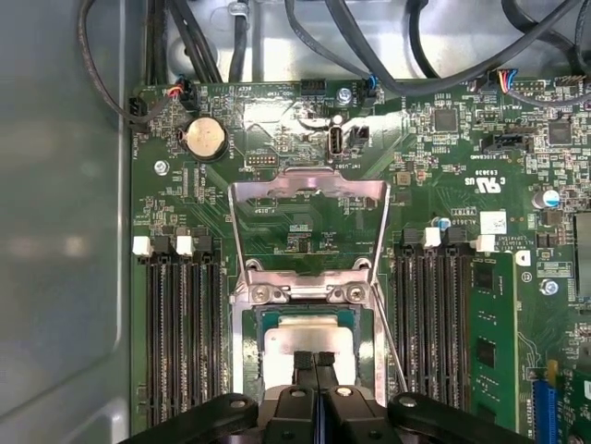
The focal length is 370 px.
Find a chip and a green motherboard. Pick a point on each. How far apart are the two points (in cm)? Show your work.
Chip: pixel (446, 117), depth ≈ 18.6 cm
Green motherboard: pixel (481, 171), depth ≈ 18.5 cm
Gap across the image ≈ 3.3 cm
Depth gap = 18.6 − 18.5 = 0.1 cm
Distance = √(gap across the image² + depth gap²) = √(3.3² + 0.1²) = 3.3 cm
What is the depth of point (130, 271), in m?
0.19
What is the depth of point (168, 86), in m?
0.19
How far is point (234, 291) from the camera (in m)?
0.18
